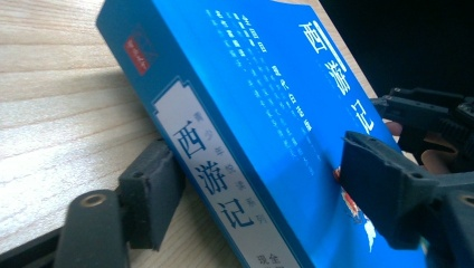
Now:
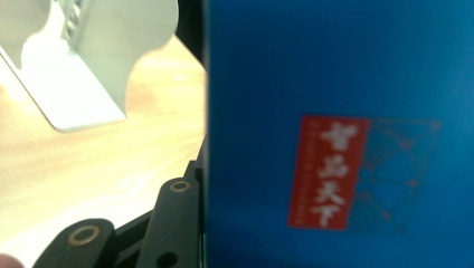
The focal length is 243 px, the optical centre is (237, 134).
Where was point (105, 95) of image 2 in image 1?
out of view
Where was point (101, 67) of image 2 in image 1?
out of view
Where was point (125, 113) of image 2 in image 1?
out of view
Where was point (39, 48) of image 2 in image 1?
out of view
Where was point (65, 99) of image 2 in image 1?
out of view
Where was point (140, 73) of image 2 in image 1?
out of view
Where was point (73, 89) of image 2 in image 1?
out of view
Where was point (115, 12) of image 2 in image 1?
out of view
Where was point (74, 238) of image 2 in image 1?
on the gripper
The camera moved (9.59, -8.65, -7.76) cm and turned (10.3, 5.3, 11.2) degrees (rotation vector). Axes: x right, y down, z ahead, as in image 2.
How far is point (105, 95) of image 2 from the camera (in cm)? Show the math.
Match in image 1: out of view, so can't triangulate
Depth ≈ 32.9 cm
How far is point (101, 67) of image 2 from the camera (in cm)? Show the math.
Match in image 1: out of view, so can't triangulate
Depth ≈ 32.9 cm
